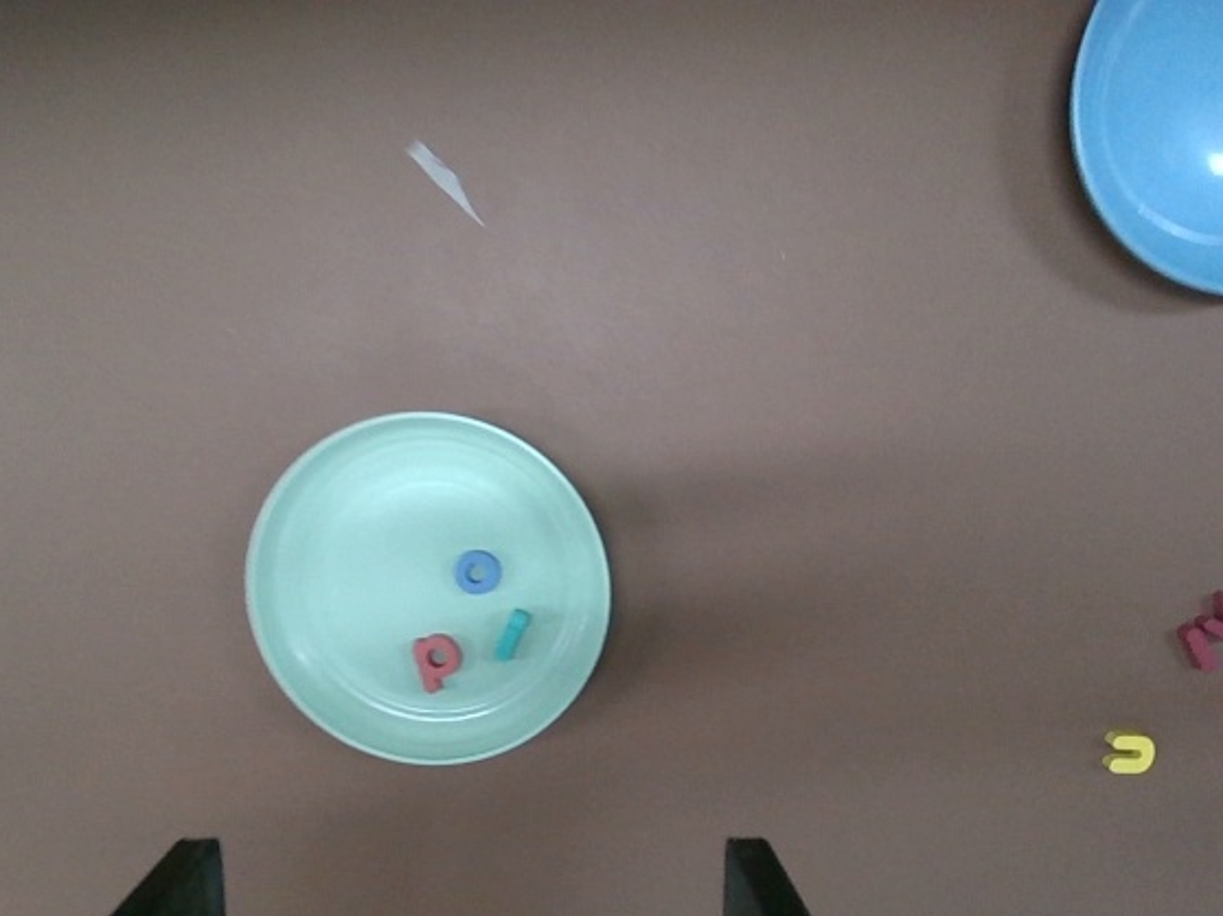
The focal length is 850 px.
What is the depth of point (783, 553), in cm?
47.5
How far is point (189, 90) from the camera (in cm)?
43.9
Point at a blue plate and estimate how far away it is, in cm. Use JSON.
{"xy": [1149, 75], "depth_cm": 41.5}
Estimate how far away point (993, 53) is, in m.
0.42
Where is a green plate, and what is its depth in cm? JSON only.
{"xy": [364, 527], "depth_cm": 47.1}
